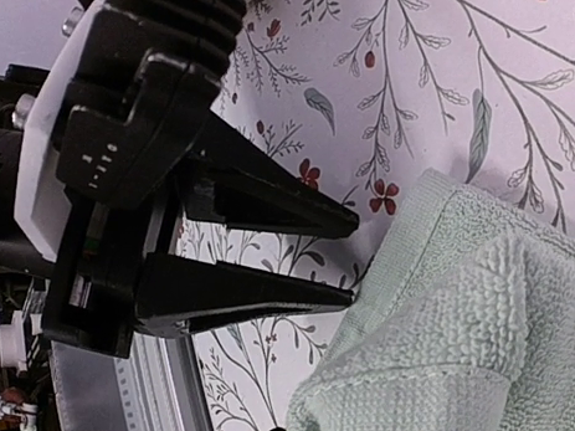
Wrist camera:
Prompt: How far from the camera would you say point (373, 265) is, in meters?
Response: I'd say 0.155 m.

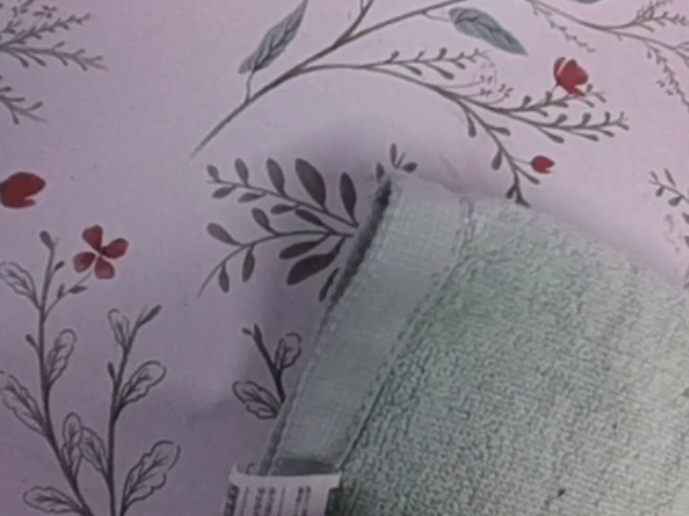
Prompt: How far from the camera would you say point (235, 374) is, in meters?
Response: I'd say 0.114 m.

